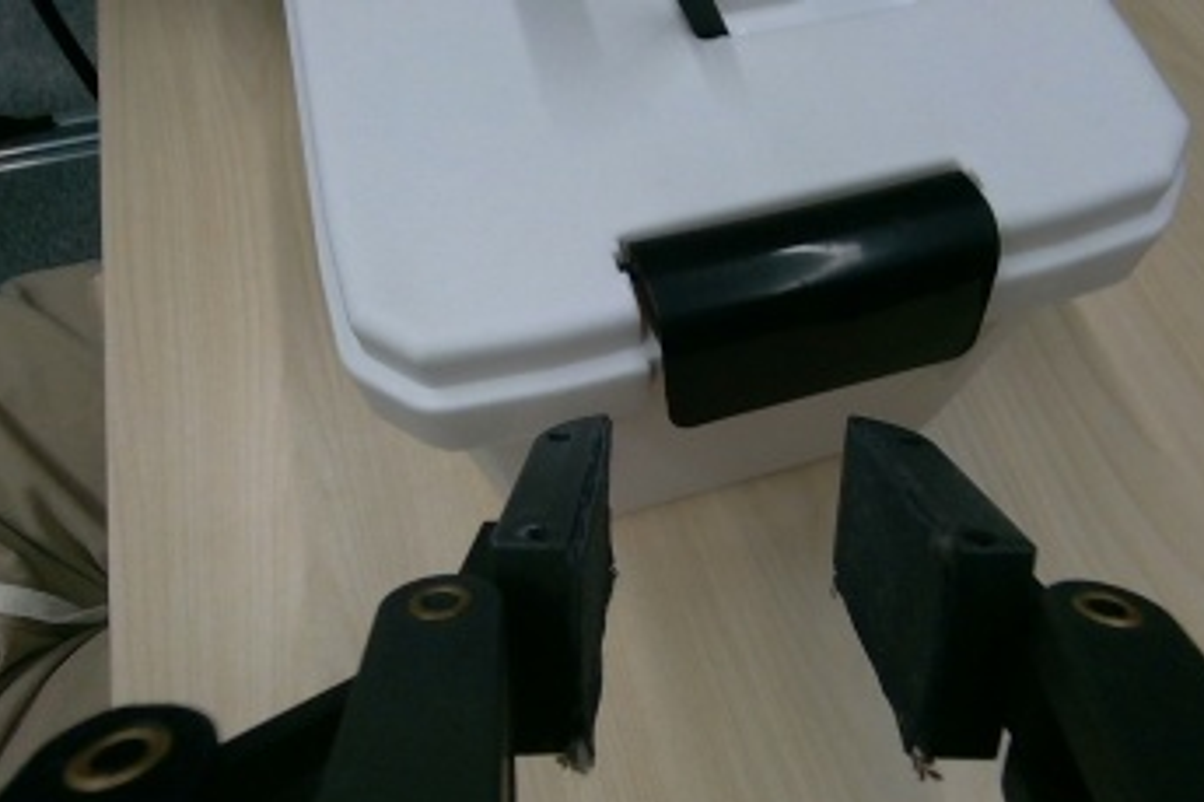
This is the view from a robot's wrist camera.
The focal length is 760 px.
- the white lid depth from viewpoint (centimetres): 14.9
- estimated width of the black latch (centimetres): 3.6
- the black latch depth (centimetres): 13.9
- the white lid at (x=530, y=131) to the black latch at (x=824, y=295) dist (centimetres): 6.6
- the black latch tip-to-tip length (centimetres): 6.6
